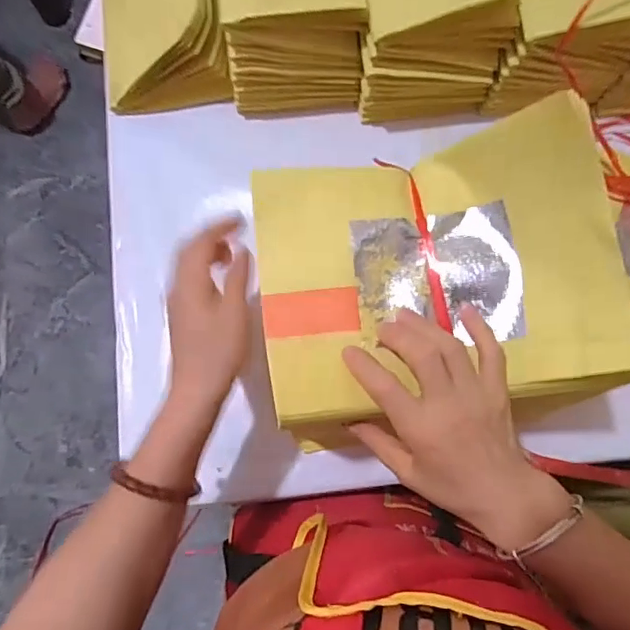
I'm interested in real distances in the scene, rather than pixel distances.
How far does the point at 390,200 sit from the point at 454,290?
0.075 metres

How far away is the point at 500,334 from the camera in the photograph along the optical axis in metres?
0.318

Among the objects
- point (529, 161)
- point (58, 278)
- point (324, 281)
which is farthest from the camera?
point (58, 278)

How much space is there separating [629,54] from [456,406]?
0.388 m

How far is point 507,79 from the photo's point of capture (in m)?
0.468

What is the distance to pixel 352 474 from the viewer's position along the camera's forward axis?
47.2 centimetres

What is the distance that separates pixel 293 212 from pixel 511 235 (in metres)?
0.140

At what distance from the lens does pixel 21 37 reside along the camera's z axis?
160.7 cm

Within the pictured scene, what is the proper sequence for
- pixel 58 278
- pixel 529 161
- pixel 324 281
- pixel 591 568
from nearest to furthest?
pixel 591 568, pixel 529 161, pixel 324 281, pixel 58 278

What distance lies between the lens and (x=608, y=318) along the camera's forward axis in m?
0.283

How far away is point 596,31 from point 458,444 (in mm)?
403

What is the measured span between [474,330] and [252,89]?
1.044ft

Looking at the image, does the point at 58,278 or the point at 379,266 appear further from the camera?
the point at 58,278

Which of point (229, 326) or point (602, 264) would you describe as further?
point (229, 326)

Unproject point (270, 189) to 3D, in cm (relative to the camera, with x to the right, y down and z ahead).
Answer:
(-2.7, -8.0, 34.5)

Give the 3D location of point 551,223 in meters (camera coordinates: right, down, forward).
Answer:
(0.143, -0.055, 0.308)

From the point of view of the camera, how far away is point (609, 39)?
0.458 m

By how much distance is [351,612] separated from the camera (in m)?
0.204

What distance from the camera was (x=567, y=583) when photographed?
10.70 inches

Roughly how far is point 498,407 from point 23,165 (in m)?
1.607

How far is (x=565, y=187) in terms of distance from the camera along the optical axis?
0.297m

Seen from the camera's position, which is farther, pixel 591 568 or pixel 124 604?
pixel 124 604

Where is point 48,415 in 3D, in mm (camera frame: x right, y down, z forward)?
(-669, 257, 1416)
